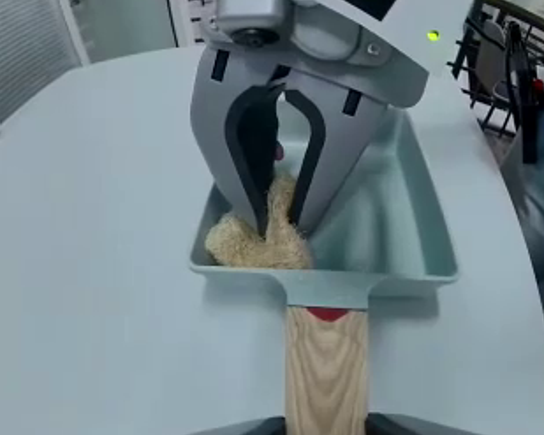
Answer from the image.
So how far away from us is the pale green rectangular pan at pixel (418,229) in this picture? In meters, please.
0.183 meters

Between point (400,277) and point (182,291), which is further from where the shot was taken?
point (182,291)

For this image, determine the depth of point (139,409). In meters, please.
0.127 meters

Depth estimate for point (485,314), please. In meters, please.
0.139 meters

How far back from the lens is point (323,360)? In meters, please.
0.097 meters

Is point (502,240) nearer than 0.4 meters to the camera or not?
yes

